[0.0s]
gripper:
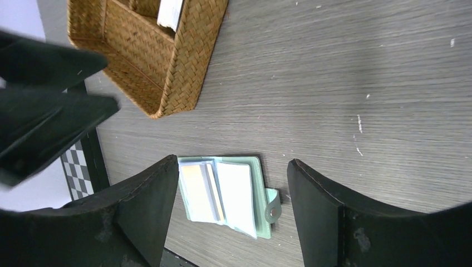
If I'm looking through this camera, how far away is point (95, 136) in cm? Approximately 54 cm
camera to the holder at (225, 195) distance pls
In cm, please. Approximately 32 cm
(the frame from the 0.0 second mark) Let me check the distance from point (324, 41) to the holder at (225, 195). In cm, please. Approximately 22 cm
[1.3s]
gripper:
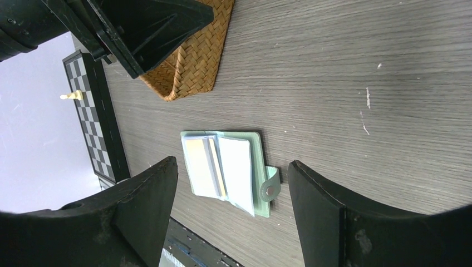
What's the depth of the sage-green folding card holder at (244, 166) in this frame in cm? Approximately 29 cm
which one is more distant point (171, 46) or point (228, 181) Point (228, 181)
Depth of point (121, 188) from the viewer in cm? Approximately 9 cm
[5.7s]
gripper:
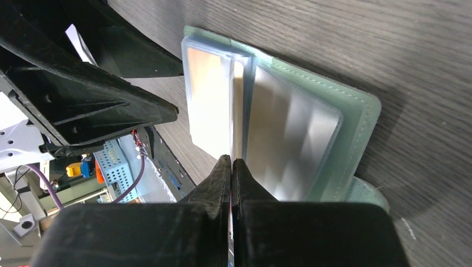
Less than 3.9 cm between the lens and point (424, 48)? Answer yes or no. No
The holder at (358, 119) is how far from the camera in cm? Approximately 10 cm
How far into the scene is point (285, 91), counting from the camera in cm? Approximately 12 cm
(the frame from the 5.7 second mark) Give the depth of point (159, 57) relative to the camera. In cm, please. Approximately 20 cm
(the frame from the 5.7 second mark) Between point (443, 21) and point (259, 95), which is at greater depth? Point (259, 95)
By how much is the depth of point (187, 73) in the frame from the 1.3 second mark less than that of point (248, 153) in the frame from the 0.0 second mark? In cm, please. 5 cm
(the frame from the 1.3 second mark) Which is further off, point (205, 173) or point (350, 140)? Point (205, 173)
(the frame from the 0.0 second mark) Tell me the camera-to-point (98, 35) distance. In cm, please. Approximately 43 cm
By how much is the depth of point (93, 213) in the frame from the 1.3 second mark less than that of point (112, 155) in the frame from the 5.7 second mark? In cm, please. 76 cm
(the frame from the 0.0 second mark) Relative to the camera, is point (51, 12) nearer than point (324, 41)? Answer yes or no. No
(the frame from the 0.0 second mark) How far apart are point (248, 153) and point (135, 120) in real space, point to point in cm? Approximately 25 cm
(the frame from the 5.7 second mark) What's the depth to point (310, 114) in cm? Approximately 11 cm
